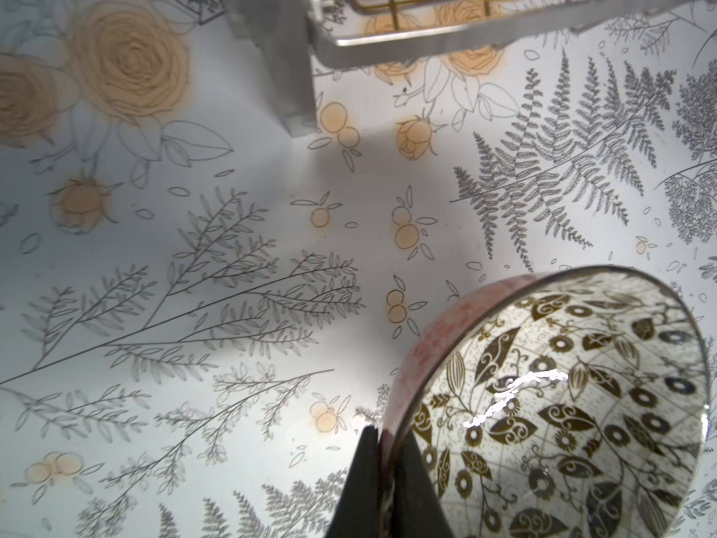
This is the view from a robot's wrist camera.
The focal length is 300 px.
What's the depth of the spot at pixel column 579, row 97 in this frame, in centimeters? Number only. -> 15.9
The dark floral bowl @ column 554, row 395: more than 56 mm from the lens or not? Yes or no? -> Yes.
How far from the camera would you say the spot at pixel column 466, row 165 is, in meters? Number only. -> 0.152
